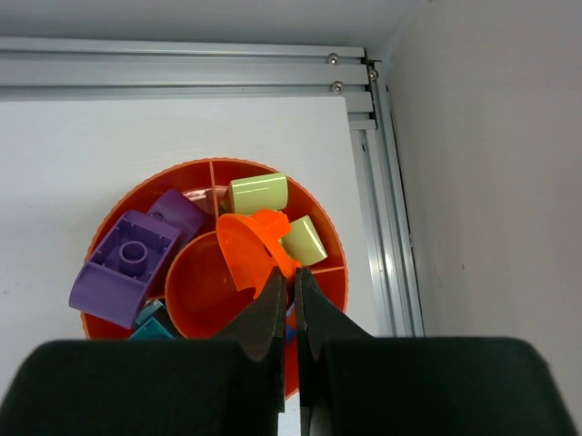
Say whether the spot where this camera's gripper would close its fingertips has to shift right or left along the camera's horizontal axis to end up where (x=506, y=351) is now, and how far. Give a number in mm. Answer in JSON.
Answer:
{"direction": "right", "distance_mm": 23}

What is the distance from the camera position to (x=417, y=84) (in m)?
0.341

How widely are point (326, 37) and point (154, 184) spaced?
0.821 feet

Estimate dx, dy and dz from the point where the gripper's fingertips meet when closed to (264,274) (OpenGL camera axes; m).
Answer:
(-0.011, 0.000, -0.001)

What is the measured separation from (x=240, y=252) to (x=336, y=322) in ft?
0.256

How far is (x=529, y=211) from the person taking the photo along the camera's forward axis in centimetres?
24.4

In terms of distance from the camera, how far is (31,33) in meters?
0.289

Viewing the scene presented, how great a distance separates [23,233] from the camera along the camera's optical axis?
0.256 meters

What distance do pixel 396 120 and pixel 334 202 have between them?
125 millimetres

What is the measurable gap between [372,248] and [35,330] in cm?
28.2

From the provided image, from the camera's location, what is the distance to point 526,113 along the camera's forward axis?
23.7 centimetres

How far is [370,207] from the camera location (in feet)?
1.171

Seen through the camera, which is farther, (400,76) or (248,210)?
(400,76)

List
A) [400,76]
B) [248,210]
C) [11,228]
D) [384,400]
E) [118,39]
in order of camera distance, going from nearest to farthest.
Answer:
1. [384,400]
2. [248,210]
3. [11,228]
4. [118,39]
5. [400,76]

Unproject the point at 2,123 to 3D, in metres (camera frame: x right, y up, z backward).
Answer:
(-0.217, 0.073, -0.260)

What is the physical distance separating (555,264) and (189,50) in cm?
33.5

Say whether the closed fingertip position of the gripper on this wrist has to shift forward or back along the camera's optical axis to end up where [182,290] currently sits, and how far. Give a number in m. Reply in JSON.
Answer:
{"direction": "forward", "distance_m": 0.033}

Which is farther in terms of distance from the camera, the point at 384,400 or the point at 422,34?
the point at 422,34

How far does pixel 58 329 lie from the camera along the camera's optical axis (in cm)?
25.6

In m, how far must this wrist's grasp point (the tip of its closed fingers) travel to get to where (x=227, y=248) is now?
0.032

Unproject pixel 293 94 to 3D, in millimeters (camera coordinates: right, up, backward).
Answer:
(-4, 120, -337)

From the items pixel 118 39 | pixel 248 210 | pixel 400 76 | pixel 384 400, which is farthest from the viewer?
pixel 400 76

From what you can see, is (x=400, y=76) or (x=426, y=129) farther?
(x=400, y=76)

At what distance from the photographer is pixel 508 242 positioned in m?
0.263

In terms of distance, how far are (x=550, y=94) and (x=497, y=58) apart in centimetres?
5.2

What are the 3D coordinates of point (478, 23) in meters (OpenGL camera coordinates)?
(0.136, 0.150, -0.265)

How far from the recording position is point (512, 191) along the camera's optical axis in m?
0.255
